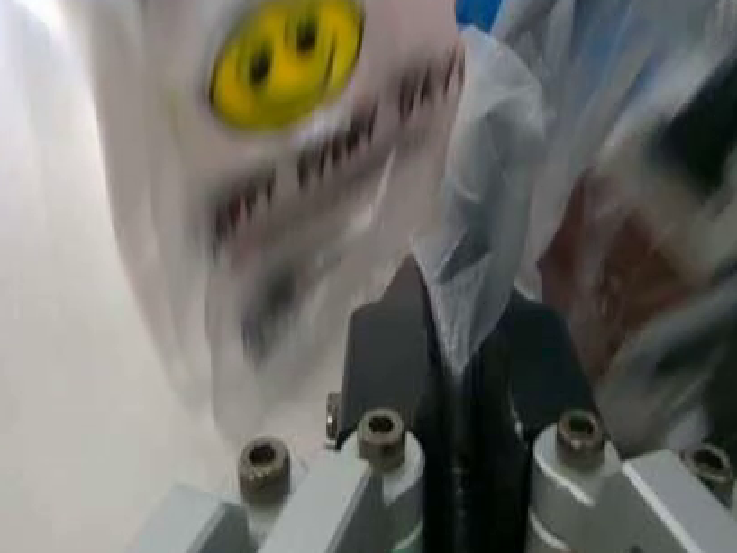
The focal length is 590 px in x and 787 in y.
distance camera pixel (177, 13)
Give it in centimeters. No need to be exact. approximately 38cm
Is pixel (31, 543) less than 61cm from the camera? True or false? true
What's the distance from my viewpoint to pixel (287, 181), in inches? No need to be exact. approximately 17in
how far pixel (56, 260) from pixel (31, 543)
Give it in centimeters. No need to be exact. approximately 17cm
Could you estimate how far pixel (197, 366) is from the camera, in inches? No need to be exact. approximately 16in
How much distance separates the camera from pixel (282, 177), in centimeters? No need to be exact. approximately 42cm
